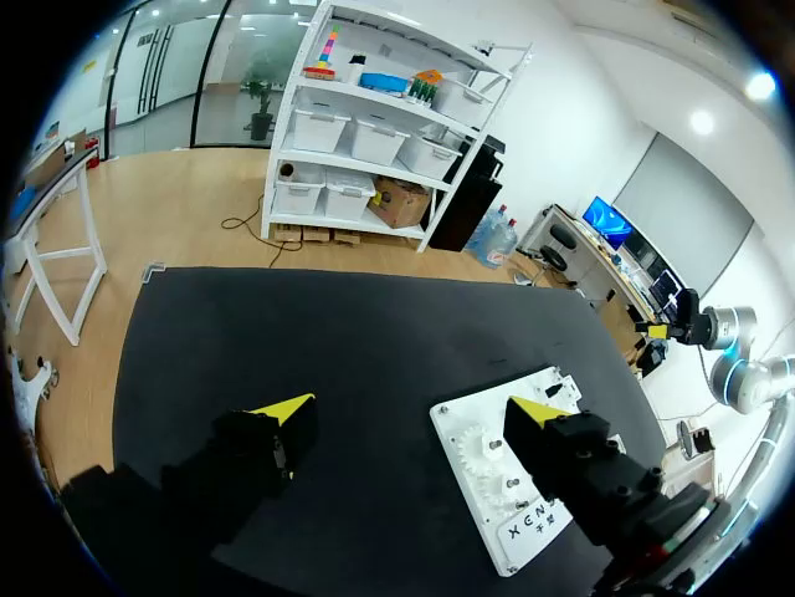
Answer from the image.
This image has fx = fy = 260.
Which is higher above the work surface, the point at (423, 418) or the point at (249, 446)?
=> point at (249, 446)
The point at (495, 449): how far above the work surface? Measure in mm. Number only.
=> 38
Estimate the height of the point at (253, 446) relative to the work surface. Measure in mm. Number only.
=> 175
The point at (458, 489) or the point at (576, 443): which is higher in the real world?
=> point at (576, 443)
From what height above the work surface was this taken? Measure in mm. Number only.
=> 259
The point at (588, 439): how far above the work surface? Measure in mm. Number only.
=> 217
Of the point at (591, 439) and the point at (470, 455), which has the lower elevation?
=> point at (470, 455)
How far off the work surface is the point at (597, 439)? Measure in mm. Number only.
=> 218
